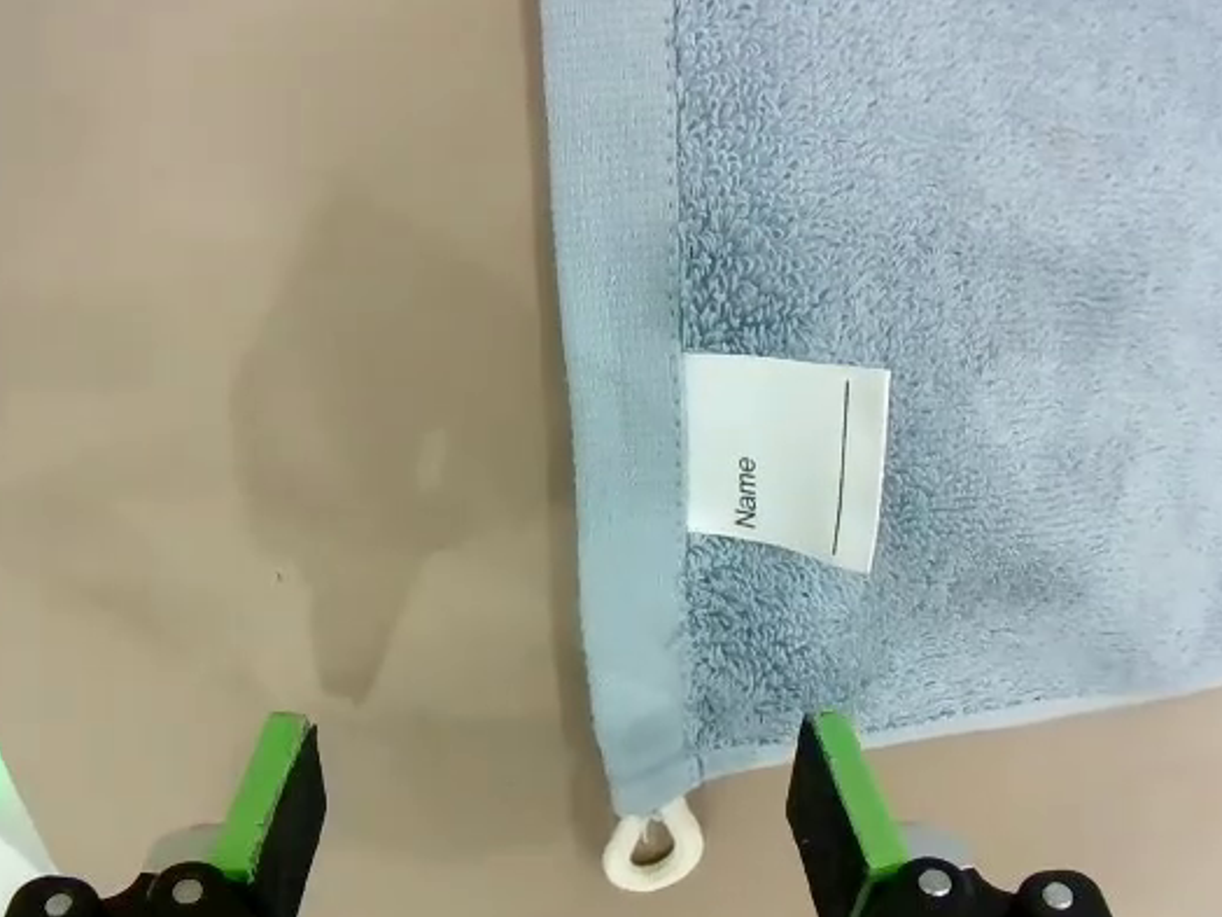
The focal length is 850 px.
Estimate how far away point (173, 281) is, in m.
0.12
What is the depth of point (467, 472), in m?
0.14
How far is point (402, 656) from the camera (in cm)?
15.3
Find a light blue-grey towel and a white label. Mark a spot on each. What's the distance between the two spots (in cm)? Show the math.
Light blue-grey towel: at (968, 166), depth ≈ 11.4 cm
White label: at (787, 439), depth ≈ 13.0 cm
Offset across the image ≈ 5.2 cm
Depth offset = 13.0 − 11.4 = 1.6 cm
Straight-line distance = √(offset across the image² + depth offset²) = √(5.2² + 1.6²) = 5.4 cm
